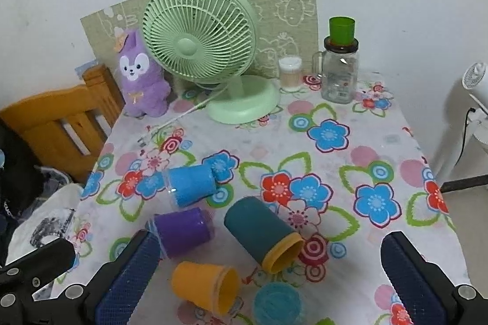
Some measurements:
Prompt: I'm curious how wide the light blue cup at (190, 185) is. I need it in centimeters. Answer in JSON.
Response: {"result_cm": 7.4}

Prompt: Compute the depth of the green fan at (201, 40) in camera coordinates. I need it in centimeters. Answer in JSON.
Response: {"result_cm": 39.1}

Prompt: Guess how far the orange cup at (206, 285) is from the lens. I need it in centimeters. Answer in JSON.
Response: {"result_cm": 28.9}

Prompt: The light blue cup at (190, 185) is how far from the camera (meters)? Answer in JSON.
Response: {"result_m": 0.417}

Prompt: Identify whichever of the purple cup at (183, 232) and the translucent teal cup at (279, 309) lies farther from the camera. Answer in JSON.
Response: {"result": "purple cup"}

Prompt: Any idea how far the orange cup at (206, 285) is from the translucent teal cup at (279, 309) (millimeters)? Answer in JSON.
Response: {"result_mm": 90}

